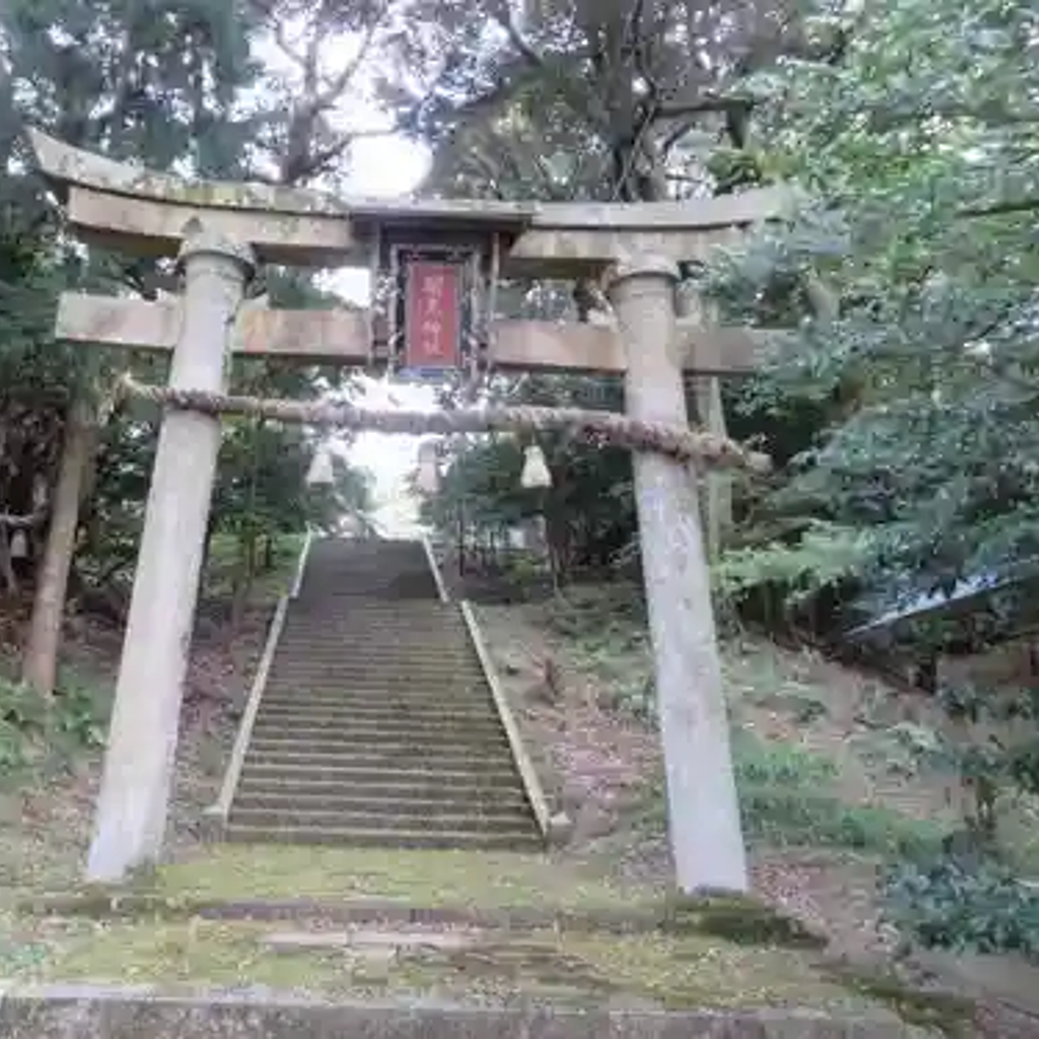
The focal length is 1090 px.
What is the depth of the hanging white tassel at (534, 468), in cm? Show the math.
Edge pixels: (536, 443), (536, 489)
Actual size ≈ 36.1 cm
Size in the image = 489 - 443 = 46 px
Distance from the camera = focal length × actual size / size in the image = 1090 × 36.1 / 46 = 855.4 cm
